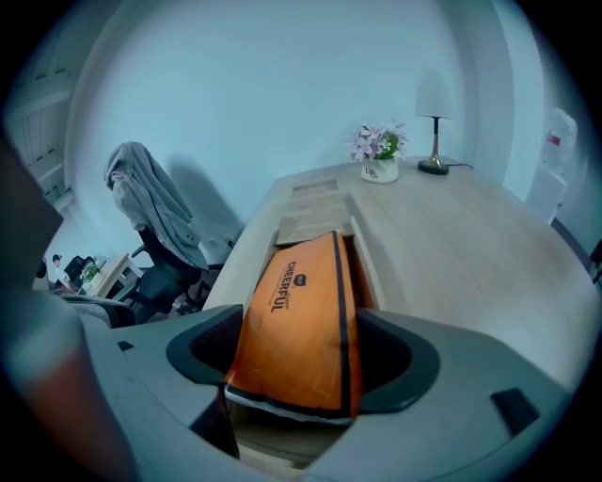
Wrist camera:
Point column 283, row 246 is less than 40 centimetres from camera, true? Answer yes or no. Yes.
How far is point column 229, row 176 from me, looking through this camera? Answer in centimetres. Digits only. 77.1
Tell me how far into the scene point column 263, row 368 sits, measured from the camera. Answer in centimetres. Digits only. 6.8
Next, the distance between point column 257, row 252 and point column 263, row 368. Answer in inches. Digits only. 9.9
